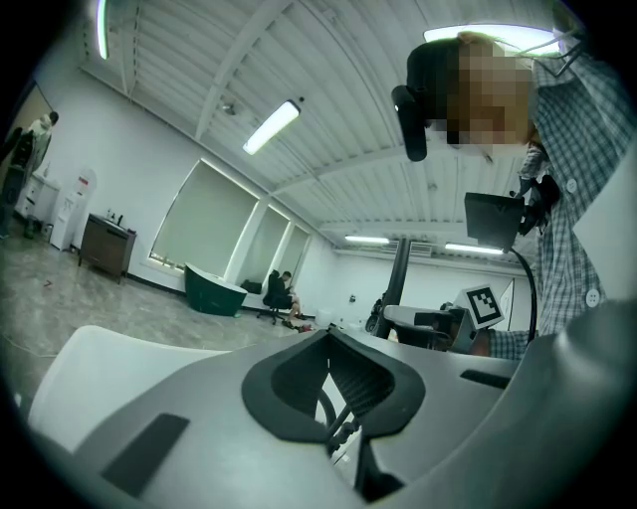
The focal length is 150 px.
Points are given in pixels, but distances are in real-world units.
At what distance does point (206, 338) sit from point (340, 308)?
3.894m

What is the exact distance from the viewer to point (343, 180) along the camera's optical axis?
2573mm

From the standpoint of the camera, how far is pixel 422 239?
3.402 meters

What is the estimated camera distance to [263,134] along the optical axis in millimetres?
1560

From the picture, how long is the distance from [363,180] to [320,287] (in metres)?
3.655

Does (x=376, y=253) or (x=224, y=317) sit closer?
(x=224, y=317)

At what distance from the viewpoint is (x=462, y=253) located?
3.148 metres

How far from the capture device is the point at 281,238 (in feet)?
13.187

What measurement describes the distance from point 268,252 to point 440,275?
4700 mm

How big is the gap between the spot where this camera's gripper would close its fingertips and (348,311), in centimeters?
484.2

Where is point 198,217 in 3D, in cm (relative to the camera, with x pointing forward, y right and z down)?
(250.6, -255.6, -74.3)

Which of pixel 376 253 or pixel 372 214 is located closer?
pixel 372 214

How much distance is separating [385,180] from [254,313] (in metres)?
3.928

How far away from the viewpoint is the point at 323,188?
9.058 feet

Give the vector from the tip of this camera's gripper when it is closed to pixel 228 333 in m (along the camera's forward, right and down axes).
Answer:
(1.776, -1.444, 1.162)

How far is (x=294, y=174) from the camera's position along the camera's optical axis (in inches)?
110.39

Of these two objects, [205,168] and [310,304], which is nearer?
[205,168]

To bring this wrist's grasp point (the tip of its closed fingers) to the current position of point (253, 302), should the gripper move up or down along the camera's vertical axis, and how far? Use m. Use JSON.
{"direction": "down", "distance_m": 1.170}

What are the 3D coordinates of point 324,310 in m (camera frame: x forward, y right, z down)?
(4.566, 0.046, 1.820)

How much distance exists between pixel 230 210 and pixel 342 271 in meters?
3.843

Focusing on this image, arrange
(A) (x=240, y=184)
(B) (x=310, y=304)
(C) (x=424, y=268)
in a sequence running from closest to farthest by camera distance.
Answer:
(A) (x=240, y=184) → (C) (x=424, y=268) → (B) (x=310, y=304)

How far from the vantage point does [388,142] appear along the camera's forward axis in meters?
1.597

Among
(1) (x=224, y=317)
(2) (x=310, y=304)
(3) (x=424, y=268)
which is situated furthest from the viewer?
(2) (x=310, y=304)

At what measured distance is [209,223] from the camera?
8.836 ft

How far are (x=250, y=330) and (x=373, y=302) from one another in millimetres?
3383

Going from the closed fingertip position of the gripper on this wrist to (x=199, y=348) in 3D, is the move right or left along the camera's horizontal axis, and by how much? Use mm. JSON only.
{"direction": "left", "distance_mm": 1399}

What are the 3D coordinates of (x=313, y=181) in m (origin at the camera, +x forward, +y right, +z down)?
(2.534, -0.188, -1.296)
